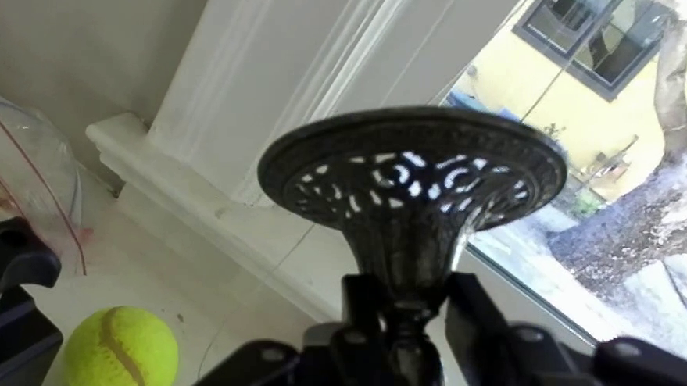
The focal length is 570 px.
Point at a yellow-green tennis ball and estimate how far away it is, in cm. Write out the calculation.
Pixel: (120, 355)
Endpoints: (65, 361), (178, 361)
Size in pixels = 178 - 65 = 113 px
Actual size ≈ 6.1 cm
Distance from the camera = focal length × actual size / size in pixels = 570 × 6.1 / 113 = 30.8 cm
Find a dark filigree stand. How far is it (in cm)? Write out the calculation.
Pixel: (412, 177)
Endpoints: (374, 275), (552, 142)
Size in pixels = √((552 - 374)² + (275 - 142)²) = 222 px
Actual size ≈ 5.8 cm
Distance from the camera = focal length × actual size / size in pixels = 570 × 5.8 / 222 = 14.9 cm
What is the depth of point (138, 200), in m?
0.478
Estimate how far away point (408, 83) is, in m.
0.416
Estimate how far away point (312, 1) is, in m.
0.372
